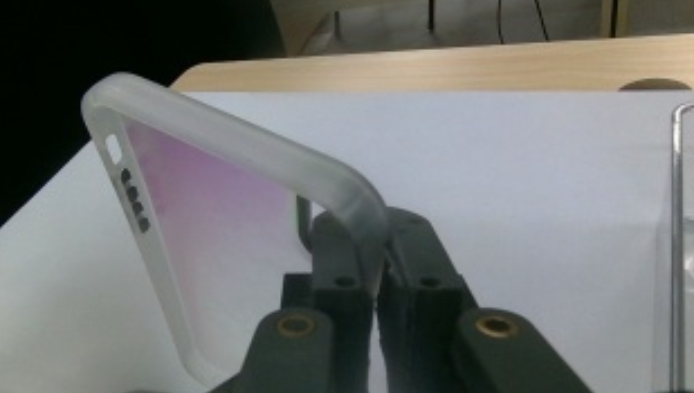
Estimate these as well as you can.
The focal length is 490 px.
Work out how far pixel [519, 367] is from pixel [149, 342].
A: 4.9 inches B: 11.9 inches C: 7.7 inches
=> B
Is pixel [432, 3] out past 37 inches from the camera?
A: Yes B: No
=> A
Which is at less depth: pixel [335, 97] or pixel [149, 342]?
A: pixel [149, 342] B: pixel [335, 97]
=> A
What's the depth of pixel [510, 16] in this frame?
A: 146.9 inches B: 67.7 inches C: 216.4 inches D: 99.7 inches
=> B
Quick one: depth of pixel [519, 367]?
A: 1.7 inches B: 3.4 inches C: 2.4 inches
=> C
